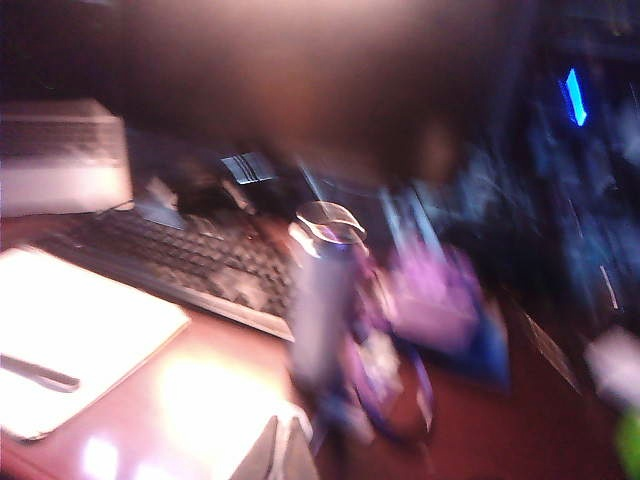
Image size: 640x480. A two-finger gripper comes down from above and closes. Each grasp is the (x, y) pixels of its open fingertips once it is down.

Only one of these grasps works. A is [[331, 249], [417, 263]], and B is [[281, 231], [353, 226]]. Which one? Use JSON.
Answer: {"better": "B", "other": "finger_hits_object"}

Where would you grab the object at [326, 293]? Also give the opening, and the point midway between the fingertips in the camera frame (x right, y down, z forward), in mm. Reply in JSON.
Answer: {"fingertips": [[287, 234], [370, 246]], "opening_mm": 88, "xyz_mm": [0, -1, 474]}

